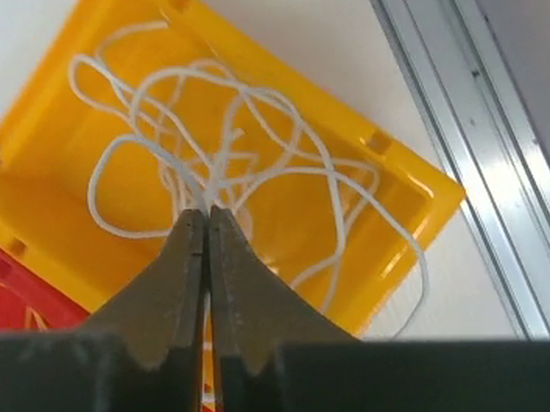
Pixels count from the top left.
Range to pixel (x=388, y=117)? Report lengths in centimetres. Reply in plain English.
Looking through the camera, pixel (x=388, y=117) is about 29.3 centimetres away.
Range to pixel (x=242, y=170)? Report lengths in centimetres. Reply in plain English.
Looking through the camera, pixel (x=242, y=170) is about 28.6 centimetres away.
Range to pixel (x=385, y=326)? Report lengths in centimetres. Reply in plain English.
Looking through the camera, pixel (x=385, y=326) is about 30.2 centimetres away.
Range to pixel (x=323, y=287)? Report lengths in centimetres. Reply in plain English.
Looking through the camera, pixel (x=323, y=287) is about 24.2 centimetres away.
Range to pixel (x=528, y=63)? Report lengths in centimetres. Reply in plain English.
Looking through the camera, pixel (x=528, y=63) is about 30.1 centimetres away.
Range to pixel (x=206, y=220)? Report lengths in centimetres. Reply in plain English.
Looking through the camera, pixel (x=206, y=220) is about 13.6 centimetres away.
